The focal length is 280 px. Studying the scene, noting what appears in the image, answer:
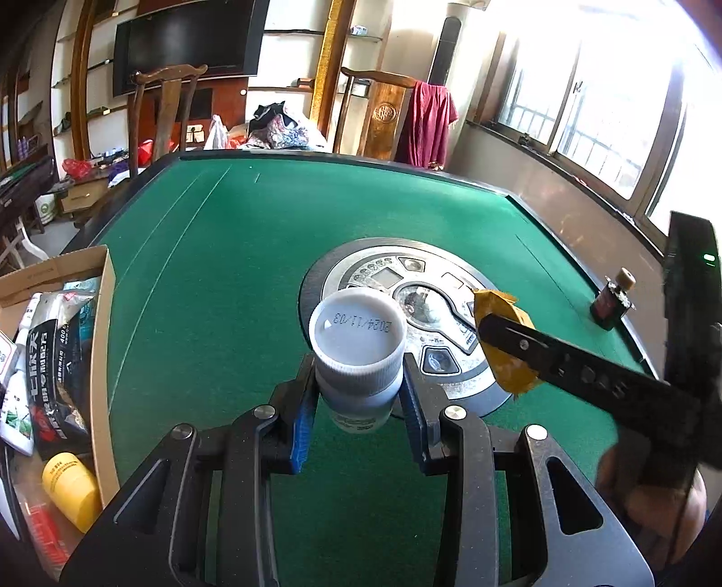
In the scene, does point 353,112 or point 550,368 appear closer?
point 550,368

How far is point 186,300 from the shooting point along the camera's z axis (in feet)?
0.693

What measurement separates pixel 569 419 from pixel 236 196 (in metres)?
0.489

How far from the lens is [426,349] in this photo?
22.4cm

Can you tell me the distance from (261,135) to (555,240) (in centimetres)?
175.4

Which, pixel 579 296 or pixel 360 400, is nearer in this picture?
pixel 360 400

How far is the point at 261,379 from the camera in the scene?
0.178m

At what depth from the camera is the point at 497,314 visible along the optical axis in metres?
0.159

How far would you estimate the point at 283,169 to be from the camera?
46.0cm

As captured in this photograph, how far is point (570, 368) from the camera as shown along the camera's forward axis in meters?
0.086

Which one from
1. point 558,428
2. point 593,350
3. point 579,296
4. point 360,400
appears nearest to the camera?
point 360,400

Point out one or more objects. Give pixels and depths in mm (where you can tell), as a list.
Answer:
- small dark bottle [612, 300]
- yellow bottle [70, 490]
- white bottle [357, 339]: 82 mm
- green table [217, 253]: 262 mm
- cardboard box [106, 316]
- gold packet [501, 307]: 159 mm

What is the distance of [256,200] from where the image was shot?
0.357 m

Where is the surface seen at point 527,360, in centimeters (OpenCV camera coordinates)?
(8.9, 3.4, 12.4)

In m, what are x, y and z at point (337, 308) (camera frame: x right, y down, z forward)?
(-0.006, 0.004, 0.088)

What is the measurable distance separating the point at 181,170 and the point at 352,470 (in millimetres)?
543

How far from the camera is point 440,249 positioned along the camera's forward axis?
349 mm

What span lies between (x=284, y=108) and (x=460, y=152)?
4.259ft
